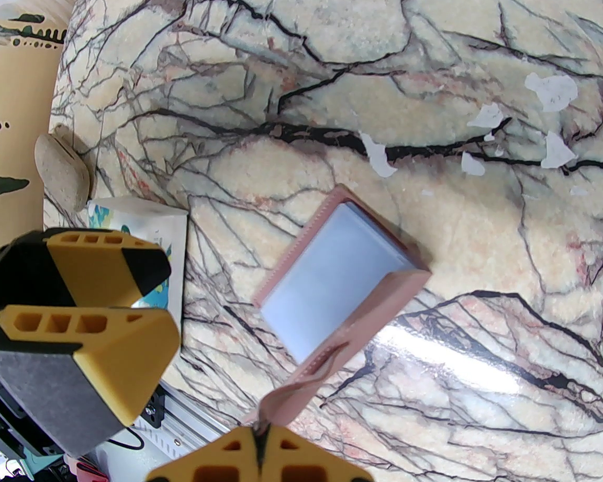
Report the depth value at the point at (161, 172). Around 28.9 cm.
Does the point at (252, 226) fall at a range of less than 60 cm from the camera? yep
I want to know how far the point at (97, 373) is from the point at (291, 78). The distance is about 20.8 cm.
